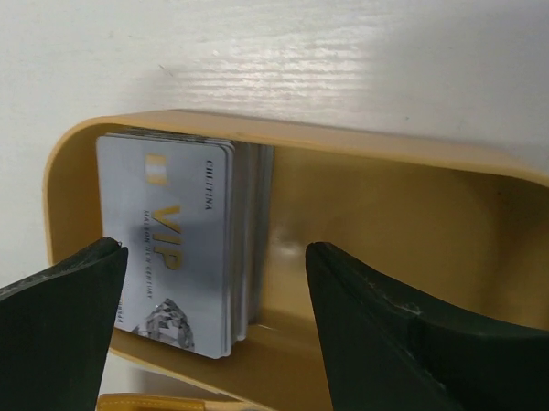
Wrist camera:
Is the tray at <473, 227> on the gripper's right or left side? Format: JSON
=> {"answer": "right"}
